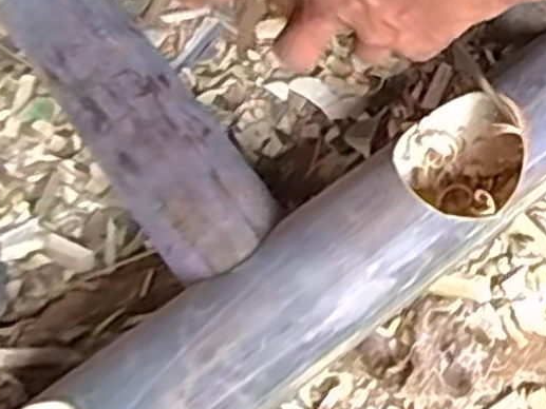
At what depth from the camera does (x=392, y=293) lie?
1.304ft

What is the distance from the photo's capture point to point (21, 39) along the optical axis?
495 mm

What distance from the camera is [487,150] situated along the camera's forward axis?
448 millimetres

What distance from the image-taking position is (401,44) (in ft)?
1.130

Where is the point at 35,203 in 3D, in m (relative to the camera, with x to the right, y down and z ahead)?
(-0.128, -0.003, 0.517)

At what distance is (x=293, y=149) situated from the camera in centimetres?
49.0

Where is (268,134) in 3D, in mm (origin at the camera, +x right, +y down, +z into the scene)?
(-1, -42, 499)

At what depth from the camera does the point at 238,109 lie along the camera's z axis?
510 millimetres

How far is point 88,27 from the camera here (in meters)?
0.483

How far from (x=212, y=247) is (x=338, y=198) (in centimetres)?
6.3

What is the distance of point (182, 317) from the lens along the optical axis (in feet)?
1.324

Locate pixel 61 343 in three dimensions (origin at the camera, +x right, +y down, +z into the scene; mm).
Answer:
(-101, 67, 469)

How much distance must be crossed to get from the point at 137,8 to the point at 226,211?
0.637 feet

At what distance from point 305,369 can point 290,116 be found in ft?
0.530

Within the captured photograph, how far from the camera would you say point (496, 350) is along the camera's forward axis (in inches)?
16.40

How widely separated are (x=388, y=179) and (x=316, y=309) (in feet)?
0.224

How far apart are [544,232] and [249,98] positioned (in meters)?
0.196
